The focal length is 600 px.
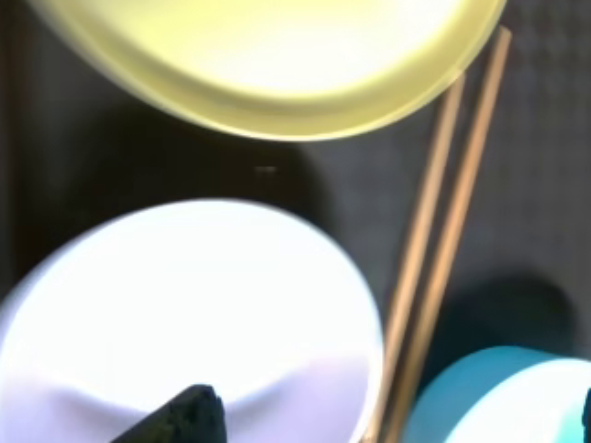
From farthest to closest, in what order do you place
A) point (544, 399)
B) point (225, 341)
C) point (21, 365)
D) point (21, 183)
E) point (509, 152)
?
point (544, 399), point (509, 152), point (225, 341), point (21, 183), point (21, 365)

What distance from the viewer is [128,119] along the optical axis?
0.221 m

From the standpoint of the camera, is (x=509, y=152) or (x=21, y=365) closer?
(x=21, y=365)

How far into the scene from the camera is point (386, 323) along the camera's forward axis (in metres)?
0.262

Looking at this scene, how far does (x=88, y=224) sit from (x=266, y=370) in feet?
0.281

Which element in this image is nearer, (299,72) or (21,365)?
(21,365)

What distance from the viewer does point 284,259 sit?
21.7cm

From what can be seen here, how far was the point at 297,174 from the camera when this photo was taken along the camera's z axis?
0.241 m

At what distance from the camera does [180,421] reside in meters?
0.087

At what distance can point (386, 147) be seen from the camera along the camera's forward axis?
250mm

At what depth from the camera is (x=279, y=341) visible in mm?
240

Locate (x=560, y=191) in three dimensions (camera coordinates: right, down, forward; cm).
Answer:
(13.2, -1.5, 27.8)

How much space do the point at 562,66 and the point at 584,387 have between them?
154mm

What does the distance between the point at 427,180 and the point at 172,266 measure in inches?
4.35

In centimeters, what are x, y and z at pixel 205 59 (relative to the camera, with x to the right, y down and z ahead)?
(-3.1, -5.9, 22.2)

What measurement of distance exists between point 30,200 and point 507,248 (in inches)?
7.86

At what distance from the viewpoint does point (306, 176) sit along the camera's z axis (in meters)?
0.243

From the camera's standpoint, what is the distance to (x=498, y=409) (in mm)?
283

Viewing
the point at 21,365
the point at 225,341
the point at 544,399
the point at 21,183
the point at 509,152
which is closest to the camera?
the point at 21,365

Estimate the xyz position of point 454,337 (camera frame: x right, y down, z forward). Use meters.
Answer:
(0.076, 0.055, 0.276)

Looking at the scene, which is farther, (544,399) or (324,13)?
(544,399)

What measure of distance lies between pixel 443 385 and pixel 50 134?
187 millimetres

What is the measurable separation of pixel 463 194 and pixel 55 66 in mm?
166
